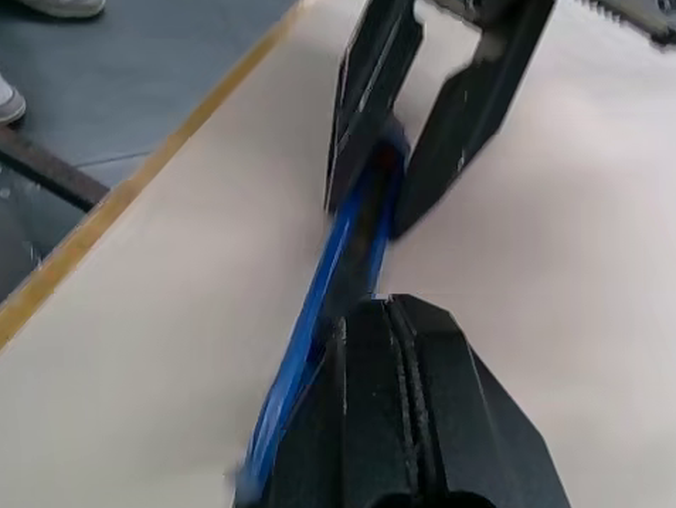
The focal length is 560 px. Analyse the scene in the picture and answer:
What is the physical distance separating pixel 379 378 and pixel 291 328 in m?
0.060

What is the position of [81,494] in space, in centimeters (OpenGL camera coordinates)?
(-4.7, -4.4, -10.2)

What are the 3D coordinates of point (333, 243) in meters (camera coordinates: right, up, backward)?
(-0.001, 0.003, -0.139)

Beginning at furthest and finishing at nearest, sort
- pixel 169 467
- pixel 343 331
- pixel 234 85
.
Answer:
1. pixel 234 85
2. pixel 169 467
3. pixel 343 331

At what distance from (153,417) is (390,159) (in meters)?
0.090

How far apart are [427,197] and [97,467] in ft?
0.314

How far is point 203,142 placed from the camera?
14.2 centimetres

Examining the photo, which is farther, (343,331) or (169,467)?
(169,467)

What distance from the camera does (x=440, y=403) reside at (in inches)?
2.53

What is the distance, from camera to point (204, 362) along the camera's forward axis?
118 mm

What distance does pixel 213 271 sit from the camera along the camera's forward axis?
0.422ft

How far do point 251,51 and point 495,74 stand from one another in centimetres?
7.1

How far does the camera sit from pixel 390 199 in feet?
0.494

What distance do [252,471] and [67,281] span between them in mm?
56

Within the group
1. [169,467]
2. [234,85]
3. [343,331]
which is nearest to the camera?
[343,331]

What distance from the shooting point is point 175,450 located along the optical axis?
0.109 m

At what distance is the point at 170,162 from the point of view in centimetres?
13.8

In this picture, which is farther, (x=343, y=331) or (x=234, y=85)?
(x=234, y=85)

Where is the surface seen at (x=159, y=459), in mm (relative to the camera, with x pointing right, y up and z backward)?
(-34, -39, -108)

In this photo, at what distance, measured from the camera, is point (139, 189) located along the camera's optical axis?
0.134 meters

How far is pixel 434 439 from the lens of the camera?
60mm

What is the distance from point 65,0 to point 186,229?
1131mm
